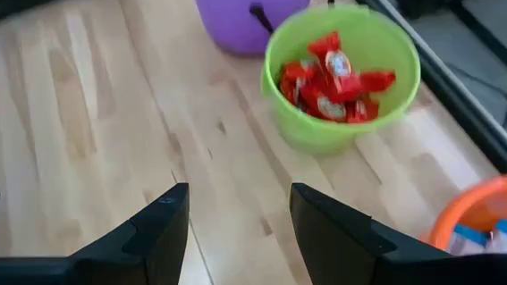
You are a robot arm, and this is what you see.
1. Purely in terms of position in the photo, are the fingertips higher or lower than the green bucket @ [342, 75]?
lower
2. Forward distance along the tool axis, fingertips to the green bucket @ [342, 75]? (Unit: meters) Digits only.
0.223
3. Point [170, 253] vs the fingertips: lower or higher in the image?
lower
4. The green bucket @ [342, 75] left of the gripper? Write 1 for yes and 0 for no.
0
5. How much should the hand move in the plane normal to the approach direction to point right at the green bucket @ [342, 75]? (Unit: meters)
0.120 to the right and 0.021 up
